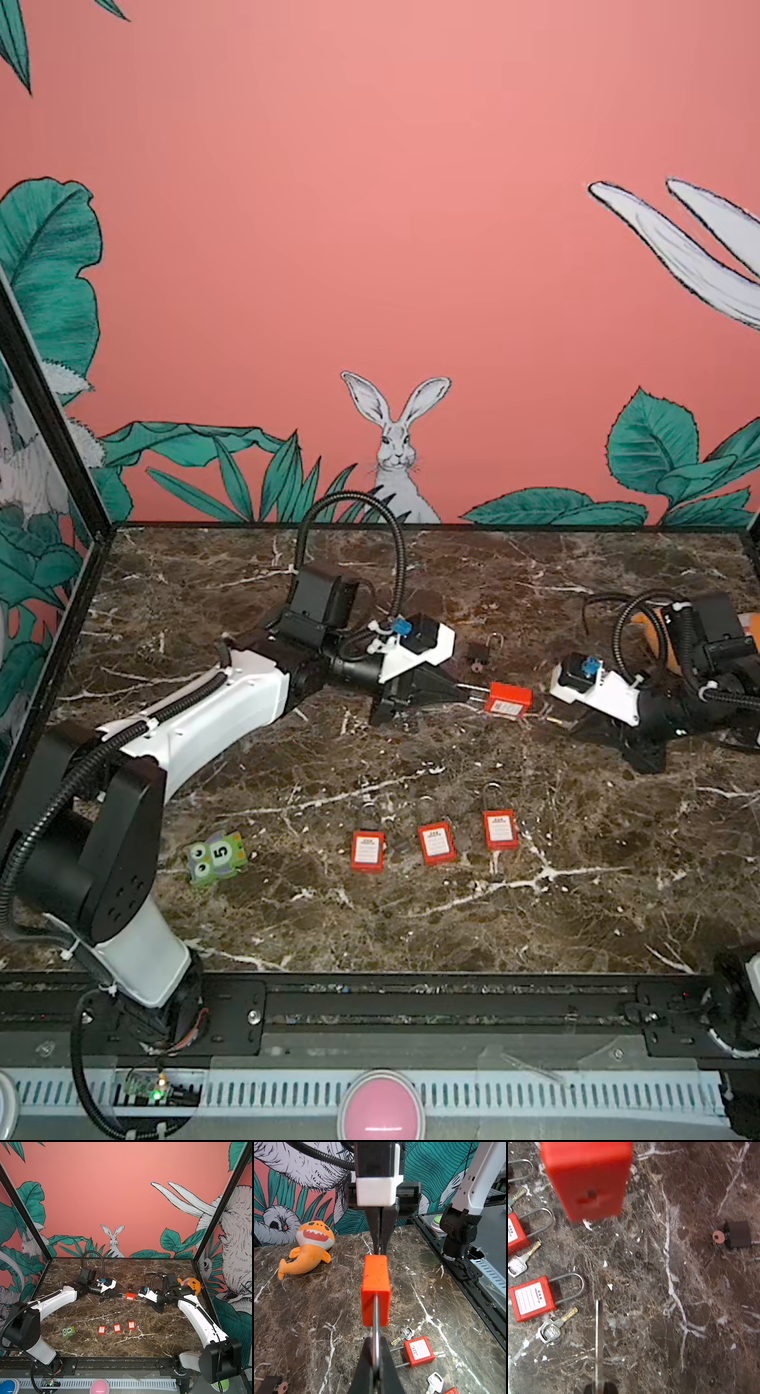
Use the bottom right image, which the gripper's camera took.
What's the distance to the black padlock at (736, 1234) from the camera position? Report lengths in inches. The depth is 12.3 in.
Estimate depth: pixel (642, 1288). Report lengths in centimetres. Close to 28.2 cm.
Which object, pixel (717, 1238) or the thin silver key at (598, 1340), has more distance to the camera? Pixel (717, 1238) is the farther one.
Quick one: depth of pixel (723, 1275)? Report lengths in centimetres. The camera is 30.7 cm from pixel (723, 1275).
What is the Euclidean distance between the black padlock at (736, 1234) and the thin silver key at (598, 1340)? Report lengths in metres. roughly 0.220 m
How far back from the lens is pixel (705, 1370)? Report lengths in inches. It's roughly 10.8 in from the lens.
